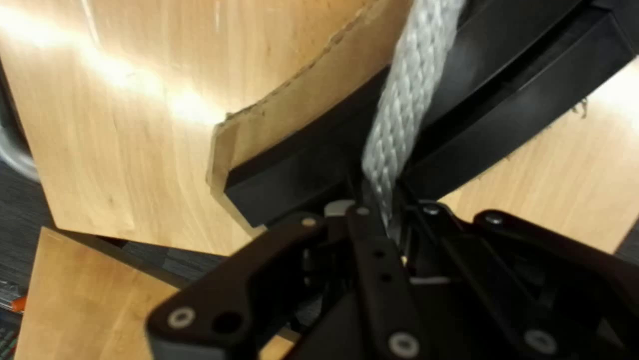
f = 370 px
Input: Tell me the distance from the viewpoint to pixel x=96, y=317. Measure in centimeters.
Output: 79.6 cm.
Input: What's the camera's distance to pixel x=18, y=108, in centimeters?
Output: 30.5 cm.
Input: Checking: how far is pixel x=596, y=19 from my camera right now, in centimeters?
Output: 13.1 cm.
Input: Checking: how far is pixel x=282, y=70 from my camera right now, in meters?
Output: 0.268 m.
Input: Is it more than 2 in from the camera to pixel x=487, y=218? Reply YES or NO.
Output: YES.
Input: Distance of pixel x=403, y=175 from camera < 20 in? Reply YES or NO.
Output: YES.
